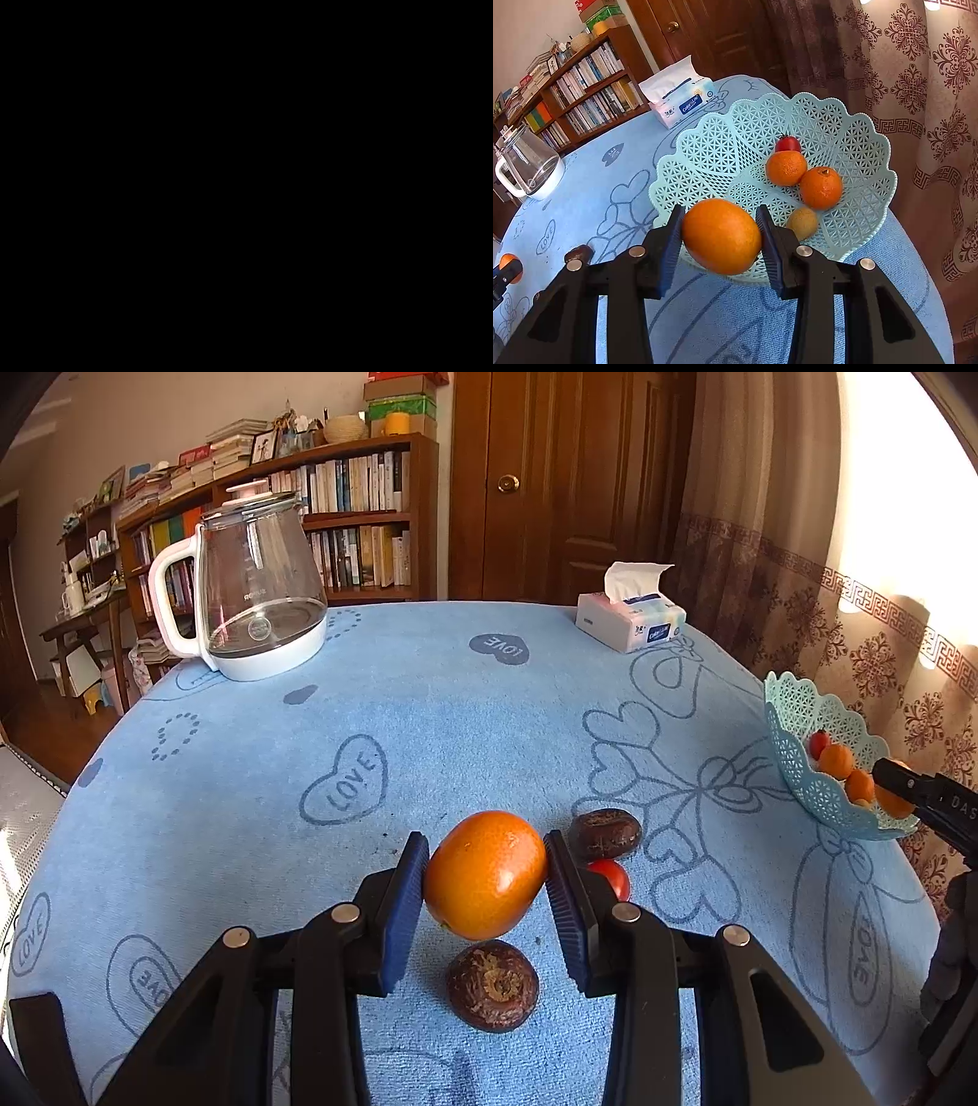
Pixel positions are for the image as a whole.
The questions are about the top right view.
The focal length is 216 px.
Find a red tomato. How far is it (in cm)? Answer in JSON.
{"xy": [788, 145], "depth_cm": 22.1}
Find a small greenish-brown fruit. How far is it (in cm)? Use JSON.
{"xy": [803, 222], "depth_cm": 15.3}
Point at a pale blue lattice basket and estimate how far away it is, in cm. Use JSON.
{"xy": [721, 152], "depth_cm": 25.8}
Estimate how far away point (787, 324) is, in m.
0.112
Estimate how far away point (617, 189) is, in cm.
32.1
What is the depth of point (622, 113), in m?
1.330
